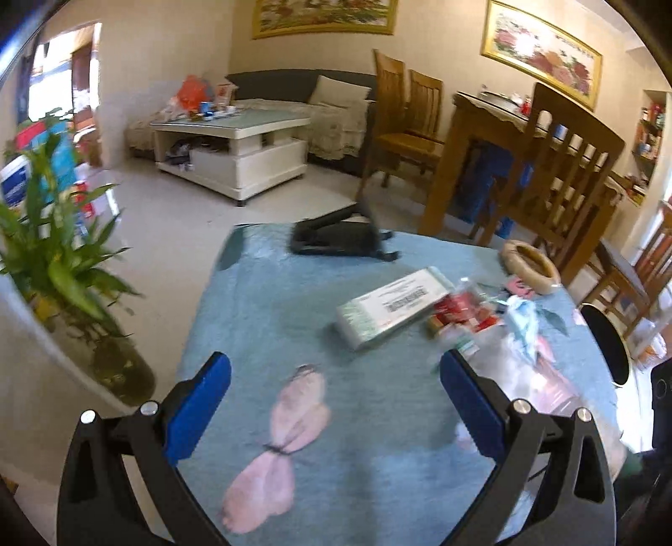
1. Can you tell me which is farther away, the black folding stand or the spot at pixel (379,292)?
black folding stand
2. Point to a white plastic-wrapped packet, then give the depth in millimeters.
(393,307), 267 millimetres
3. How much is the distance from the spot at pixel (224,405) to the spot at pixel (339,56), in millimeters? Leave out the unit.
2971
